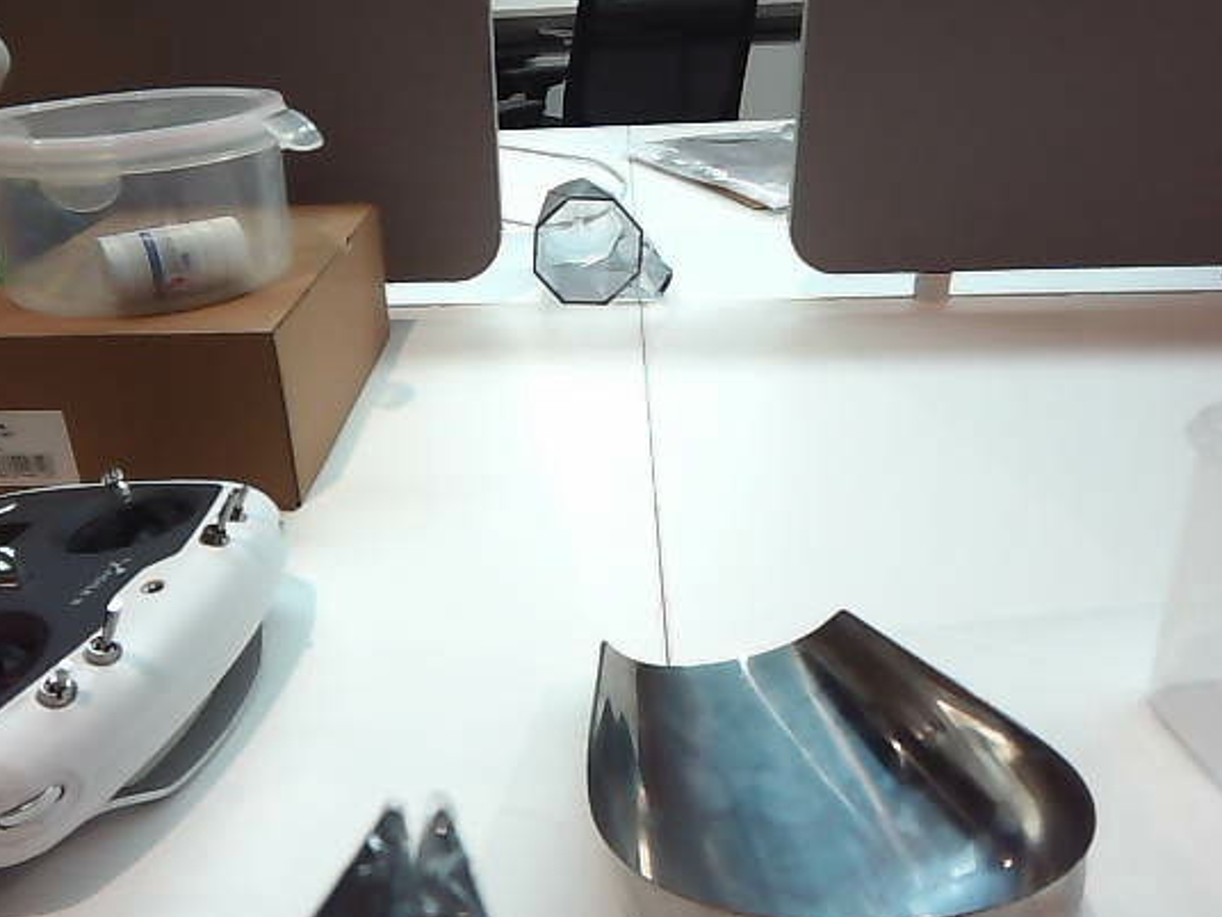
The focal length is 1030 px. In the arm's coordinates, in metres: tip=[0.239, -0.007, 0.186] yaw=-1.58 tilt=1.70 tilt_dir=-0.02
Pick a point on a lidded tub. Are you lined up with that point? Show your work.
Lidded tub: pixel (135, 185)
Spot straight below the gripper: below the image
Error right in the image ≈ -0.161 m
Error up in the image ≈ 0.392 m
Image right, in the arm's axes = (cos(yaw), sin(yaw)) = (cos(-1.58), sin(-1.58)) = (-0.009, -1.000)
Image up, in the arm's axes = (-sin(yaw), cos(yaw)) = (1.000, -0.009)
Move = error right × image right + error up × image up = -0.161 × (-0.009, -1.000) + 0.392 × (1.000, -0.009) = (0.393, 0.157) m
Target = tip + move = (0.239, -0.007) + (0.393, 0.157) = (0.632, 0.150) m
Distance to move = √(0.393² + 0.157²) = 0.423 m
Lined up (within 0.02 m)? 0.423 ≥ 0.02, so no
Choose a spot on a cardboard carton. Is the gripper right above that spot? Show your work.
Cardboard carton: pixel (144, 359)
Spot straight below the gripper: below the image
Error right in the image ≈ -0.161 m
Error up in the image ≈ 0.370 m
Image right, in the arm's axes = (cos(yaw), sin(yaw)) = (cos(-1.58), sin(-1.58)) = (-0.009, -1.000)
Image up, in the arm's axes = (-sin(yaw), cos(yaw)) = (1.000, -0.009)
Move = error right × image right + error up × image up = -0.161 × (-0.009, -1.000) + 0.370 × (1.000, -0.009) = (0.371, 0.158) m
Target = tip + move = (0.239, -0.007) + (0.371, 0.158) = (0.610, 0.151) m
Distance to move = √(0.371² + 0.158²) = 0.403 m
Lined up (within 0.02 m)? 0.403 ≥ 0.02, so no
